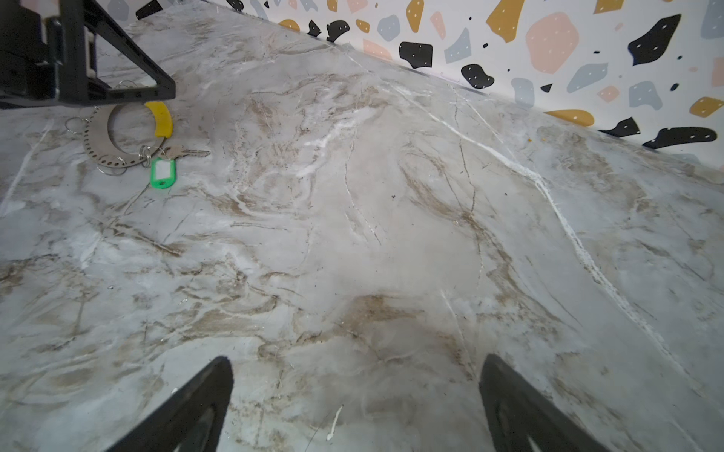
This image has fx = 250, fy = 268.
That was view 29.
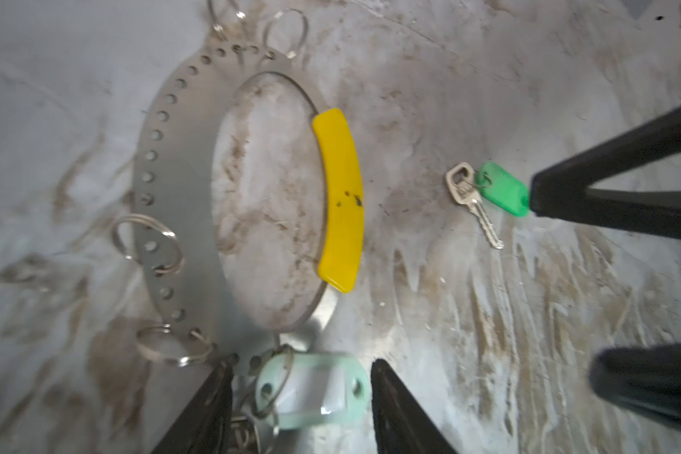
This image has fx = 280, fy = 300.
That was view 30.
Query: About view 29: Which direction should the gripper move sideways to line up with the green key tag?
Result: left
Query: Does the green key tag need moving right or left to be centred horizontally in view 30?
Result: left
